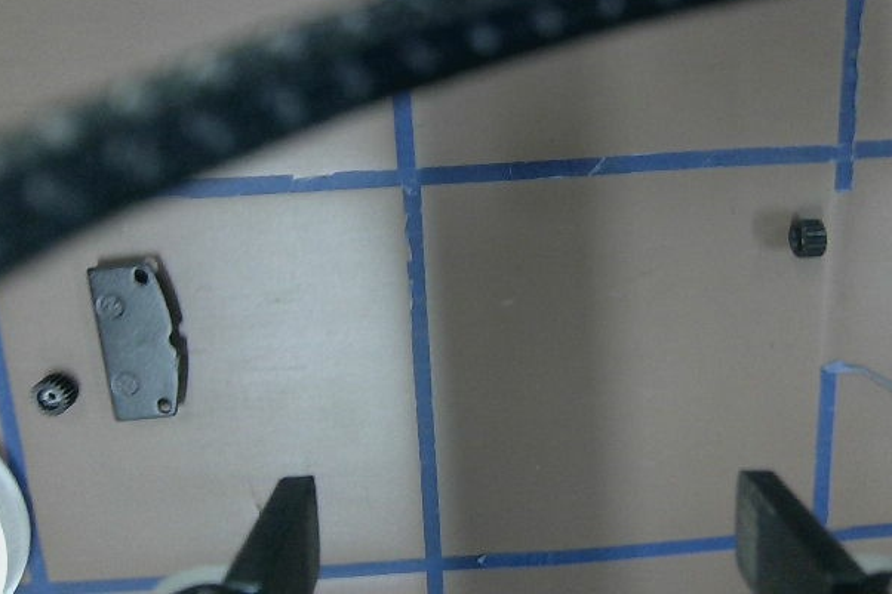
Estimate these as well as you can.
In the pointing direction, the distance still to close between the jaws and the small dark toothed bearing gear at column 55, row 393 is 9 in.
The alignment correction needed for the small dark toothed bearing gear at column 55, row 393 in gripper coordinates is 10 in left and 2 in down.
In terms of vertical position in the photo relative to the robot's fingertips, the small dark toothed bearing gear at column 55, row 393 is further up.
